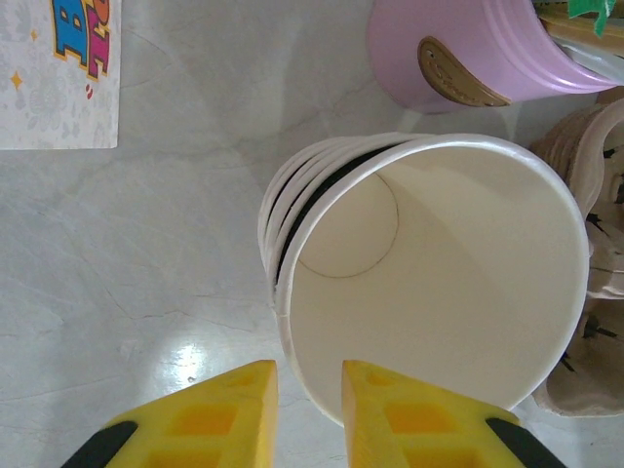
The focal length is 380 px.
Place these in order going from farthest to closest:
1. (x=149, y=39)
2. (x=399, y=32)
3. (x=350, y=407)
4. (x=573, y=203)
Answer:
(x=149, y=39)
(x=399, y=32)
(x=573, y=203)
(x=350, y=407)

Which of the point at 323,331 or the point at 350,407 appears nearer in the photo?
the point at 350,407

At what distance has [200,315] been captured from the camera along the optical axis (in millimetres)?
297

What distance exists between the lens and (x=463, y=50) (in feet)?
0.563

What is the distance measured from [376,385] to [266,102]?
233 millimetres

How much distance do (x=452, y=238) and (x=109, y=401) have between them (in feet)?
0.952

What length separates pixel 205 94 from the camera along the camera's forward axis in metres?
0.262

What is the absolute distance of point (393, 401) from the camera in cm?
7.0

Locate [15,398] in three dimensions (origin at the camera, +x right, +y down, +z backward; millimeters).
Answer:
(-222, 124, -289)

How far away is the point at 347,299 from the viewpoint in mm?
192

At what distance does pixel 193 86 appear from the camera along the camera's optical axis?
25.9cm

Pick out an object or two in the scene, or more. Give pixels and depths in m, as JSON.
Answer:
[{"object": "topmost cup", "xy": [439, 293], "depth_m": 0.164}]

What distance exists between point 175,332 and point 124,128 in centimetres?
15.5

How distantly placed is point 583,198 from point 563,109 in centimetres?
11.4

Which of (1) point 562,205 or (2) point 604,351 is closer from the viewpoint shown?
(1) point 562,205

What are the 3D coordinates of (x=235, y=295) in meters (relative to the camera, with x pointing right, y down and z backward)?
(-0.055, 0.047, -0.298)

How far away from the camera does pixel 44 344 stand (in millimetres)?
283

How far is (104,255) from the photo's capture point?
27.6 cm
